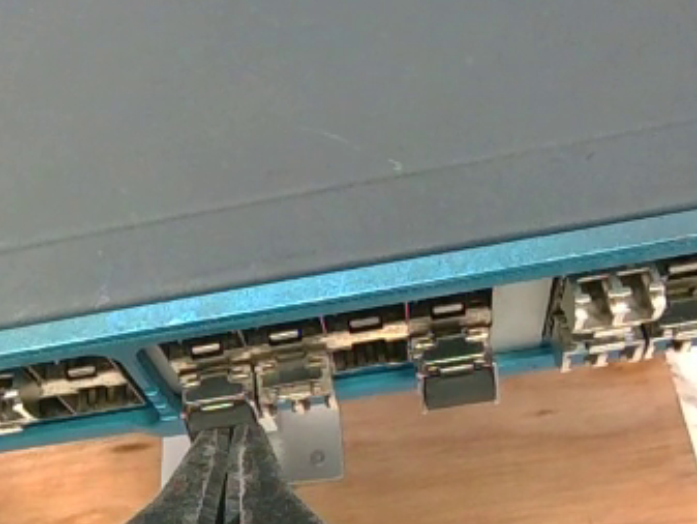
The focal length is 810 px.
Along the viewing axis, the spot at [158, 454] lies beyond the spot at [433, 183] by 30.6 centimetres.
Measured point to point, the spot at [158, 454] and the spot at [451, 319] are 33.8 centimetres apart.
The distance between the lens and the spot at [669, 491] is 39.1 centimetres.
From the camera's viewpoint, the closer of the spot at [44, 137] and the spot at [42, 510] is the spot at [44, 137].
